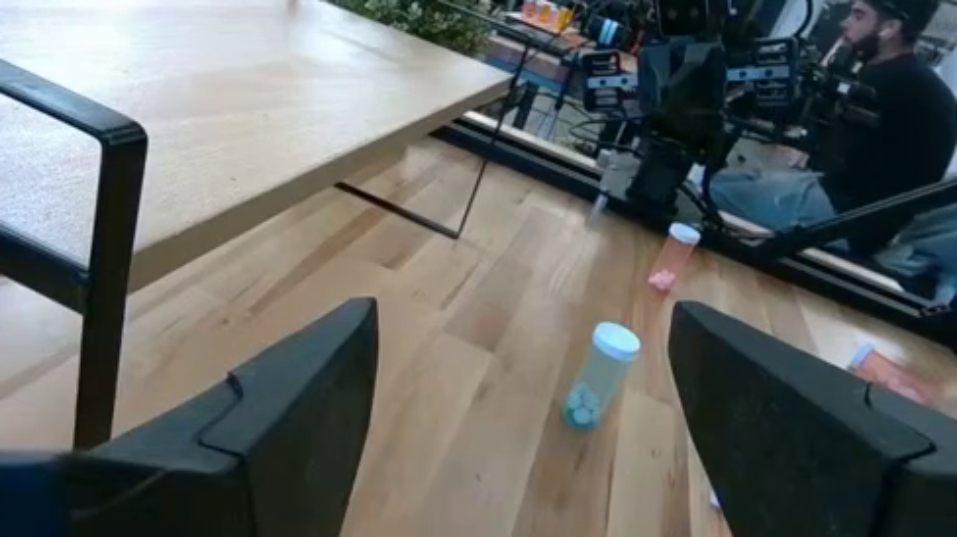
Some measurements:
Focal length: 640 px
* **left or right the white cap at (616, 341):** right
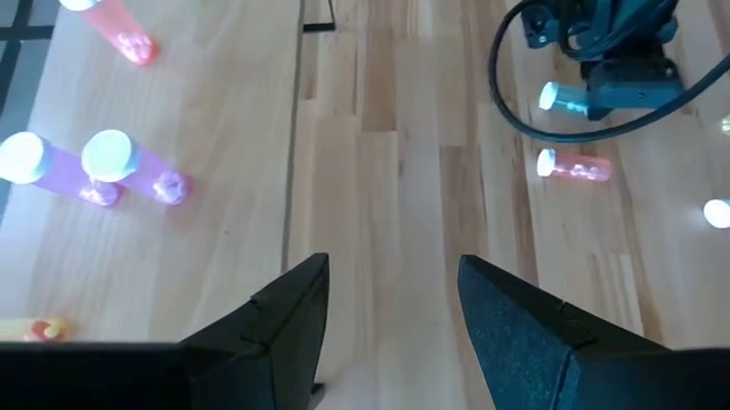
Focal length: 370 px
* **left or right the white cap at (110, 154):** left
